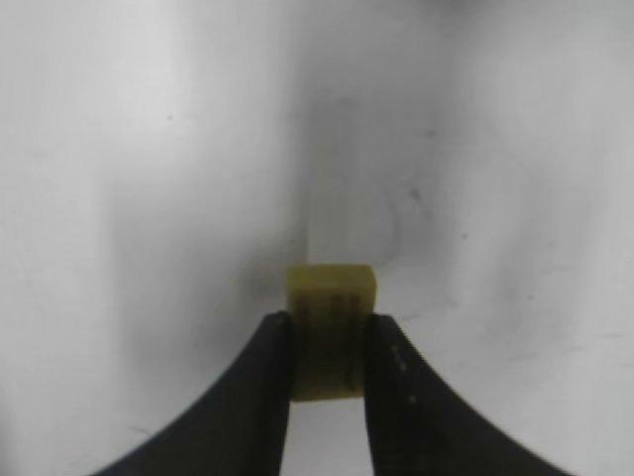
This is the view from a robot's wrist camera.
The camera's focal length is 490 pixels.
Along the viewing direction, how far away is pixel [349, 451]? 0.188 metres
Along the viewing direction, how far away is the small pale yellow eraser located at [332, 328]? 0.120 metres
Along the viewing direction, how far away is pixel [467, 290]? 0.167 metres
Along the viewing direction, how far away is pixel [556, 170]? 0.155 metres
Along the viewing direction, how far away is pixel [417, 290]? 0.165 metres
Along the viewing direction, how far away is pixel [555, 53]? 0.141 metres
